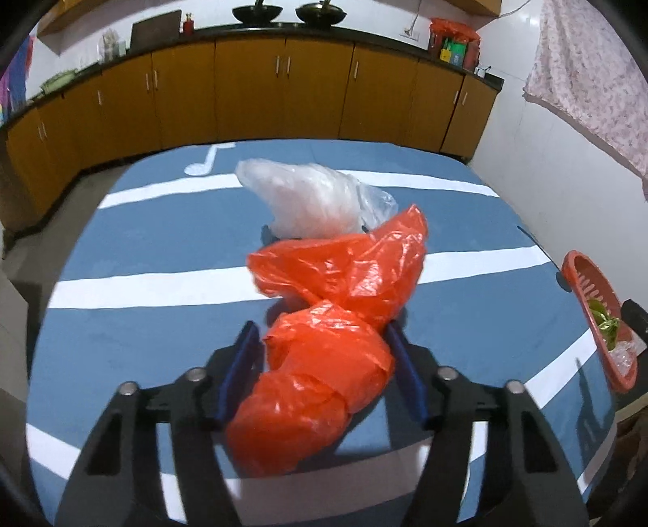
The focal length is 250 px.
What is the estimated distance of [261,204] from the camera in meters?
0.21

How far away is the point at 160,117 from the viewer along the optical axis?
40.35 inches

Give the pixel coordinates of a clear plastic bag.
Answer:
(308, 195)

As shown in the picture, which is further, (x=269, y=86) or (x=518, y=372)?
(x=269, y=86)

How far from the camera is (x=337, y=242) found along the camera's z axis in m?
0.11

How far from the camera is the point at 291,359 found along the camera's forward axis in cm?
8.2

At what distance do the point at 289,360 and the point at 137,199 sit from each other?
0.804 feet

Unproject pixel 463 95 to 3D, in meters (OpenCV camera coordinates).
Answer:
(0.966, -1.166, 1.214)

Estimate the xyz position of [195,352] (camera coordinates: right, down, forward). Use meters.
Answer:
(-0.072, 0.049, 0.121)

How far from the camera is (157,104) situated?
37.63 inches

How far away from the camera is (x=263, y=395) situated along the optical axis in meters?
0.07

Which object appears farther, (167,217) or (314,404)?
(167,217)

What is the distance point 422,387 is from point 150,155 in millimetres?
1801

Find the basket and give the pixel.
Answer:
[583,280]

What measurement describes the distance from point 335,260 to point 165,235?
154 mm

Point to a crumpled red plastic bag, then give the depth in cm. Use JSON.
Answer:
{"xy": [324, 365], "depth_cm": 7.9}

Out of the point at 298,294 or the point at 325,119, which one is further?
the point at 325,119

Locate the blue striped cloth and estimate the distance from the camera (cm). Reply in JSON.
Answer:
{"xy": [142, 345], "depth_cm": 11.6}

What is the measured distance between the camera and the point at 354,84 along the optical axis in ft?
3.78

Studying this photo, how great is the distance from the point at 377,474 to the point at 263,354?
0.09m

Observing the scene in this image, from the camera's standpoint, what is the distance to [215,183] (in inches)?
9.11
